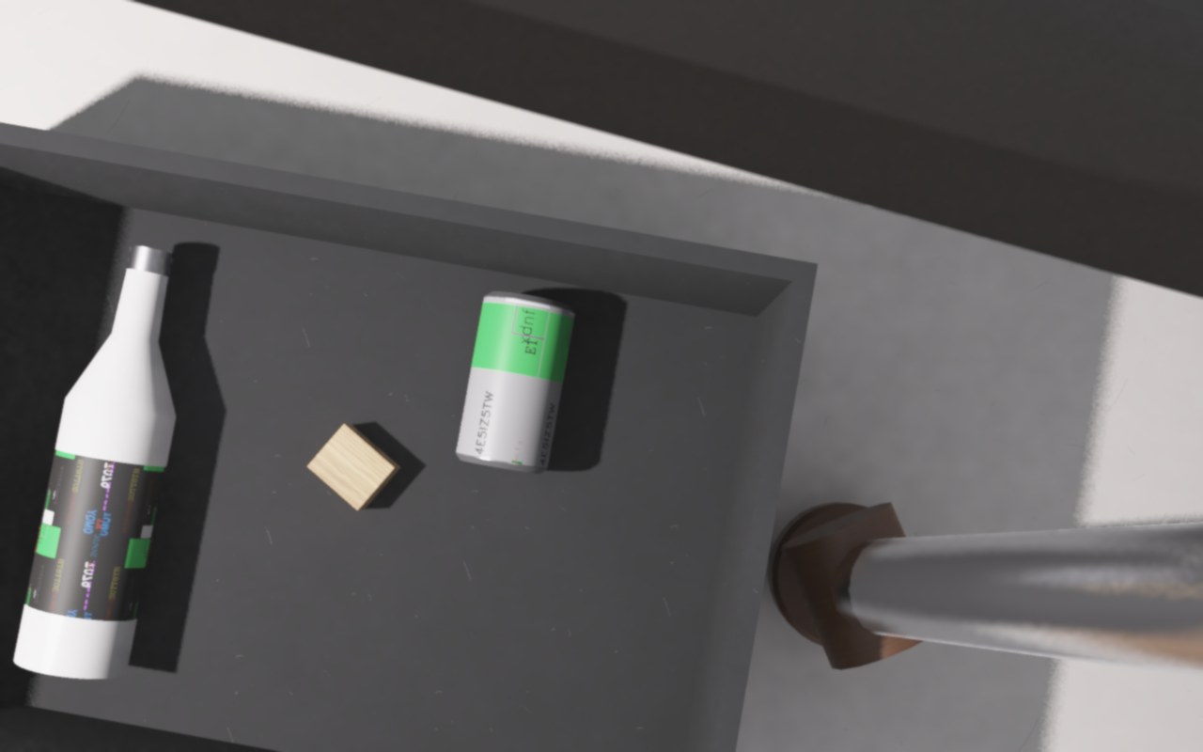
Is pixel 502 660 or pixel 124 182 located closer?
pixel 124 182

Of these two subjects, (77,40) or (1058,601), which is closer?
(1058,601)

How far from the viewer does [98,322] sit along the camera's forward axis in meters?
1.072

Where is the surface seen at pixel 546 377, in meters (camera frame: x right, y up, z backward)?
(-0.039, -0.001, -1.009)

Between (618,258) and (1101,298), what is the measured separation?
0.404m

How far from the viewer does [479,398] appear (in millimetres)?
1007

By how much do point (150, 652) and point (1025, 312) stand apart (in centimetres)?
69.3

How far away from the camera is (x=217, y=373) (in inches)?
42.08

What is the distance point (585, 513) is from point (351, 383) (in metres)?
0.198

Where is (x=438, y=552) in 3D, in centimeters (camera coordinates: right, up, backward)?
(-12.0, -13.0, -106.0)

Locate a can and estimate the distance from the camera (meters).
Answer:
[515, 382], 1.000 meters

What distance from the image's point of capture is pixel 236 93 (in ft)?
3.556

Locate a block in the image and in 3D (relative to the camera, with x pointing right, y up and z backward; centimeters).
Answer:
[353,466], at (-17.8, -6.5, -103.6)

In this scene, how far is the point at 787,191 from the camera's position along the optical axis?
1076mm

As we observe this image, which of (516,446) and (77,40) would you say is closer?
(516,446)

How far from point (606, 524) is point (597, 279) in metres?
0.183

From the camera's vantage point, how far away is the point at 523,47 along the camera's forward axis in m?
1.536

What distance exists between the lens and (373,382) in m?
1.067

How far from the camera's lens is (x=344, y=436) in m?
1.038
